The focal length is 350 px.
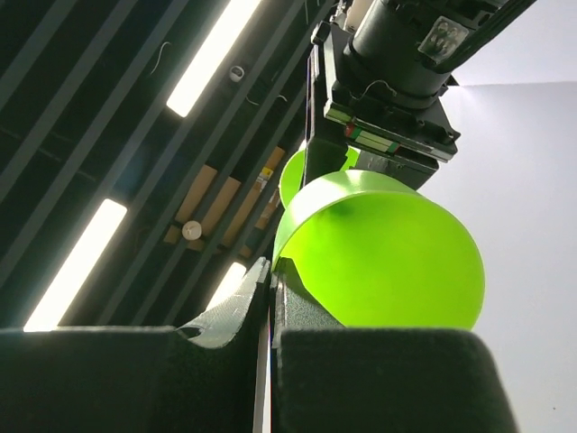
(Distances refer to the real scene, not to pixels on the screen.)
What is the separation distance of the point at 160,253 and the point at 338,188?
5.857ft

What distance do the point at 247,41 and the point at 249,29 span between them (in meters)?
0.06

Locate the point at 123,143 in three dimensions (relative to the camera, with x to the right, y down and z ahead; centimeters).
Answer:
(-73.2, -33.6, 152.5)

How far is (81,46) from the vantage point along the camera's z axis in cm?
137.4

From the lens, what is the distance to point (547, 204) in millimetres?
677

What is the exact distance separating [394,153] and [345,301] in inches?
3.39

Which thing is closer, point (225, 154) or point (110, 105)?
point (110, 105)

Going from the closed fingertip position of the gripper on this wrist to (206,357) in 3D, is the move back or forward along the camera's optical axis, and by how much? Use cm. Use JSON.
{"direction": "back", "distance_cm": 10.6}

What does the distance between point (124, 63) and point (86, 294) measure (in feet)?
3.35

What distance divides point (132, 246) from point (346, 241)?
66.75 inches

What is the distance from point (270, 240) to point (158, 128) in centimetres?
90.6

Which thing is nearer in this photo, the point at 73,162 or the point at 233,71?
the point at 73,162

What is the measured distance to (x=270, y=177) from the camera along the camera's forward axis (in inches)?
80.83

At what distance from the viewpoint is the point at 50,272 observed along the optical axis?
1.46m

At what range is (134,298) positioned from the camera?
1.76 metres

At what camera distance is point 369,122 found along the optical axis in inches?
7.17

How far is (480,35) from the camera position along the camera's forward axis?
0.17 metres

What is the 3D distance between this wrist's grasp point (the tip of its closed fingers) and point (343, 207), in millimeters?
61

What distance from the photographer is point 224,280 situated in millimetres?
2002

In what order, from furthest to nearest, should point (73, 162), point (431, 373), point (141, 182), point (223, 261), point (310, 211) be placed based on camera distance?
point (223, 261), point (141, 182), point (73, 162), point (310, 211), point (431, 373)

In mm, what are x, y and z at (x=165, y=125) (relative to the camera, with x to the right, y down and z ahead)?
(-581, -439, 1619)

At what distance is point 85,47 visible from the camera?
1.38 m

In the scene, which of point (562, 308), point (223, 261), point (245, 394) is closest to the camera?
point (245, 394)

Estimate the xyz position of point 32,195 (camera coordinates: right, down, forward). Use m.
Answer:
(-1.032, -0.104, 1.393)

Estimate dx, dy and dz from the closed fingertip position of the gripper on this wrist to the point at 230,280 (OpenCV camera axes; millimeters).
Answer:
(-348, 326, 1894)

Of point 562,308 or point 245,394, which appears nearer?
point 245,394

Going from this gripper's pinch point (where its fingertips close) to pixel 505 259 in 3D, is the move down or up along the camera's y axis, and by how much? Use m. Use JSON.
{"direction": "down", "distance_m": 0.056}
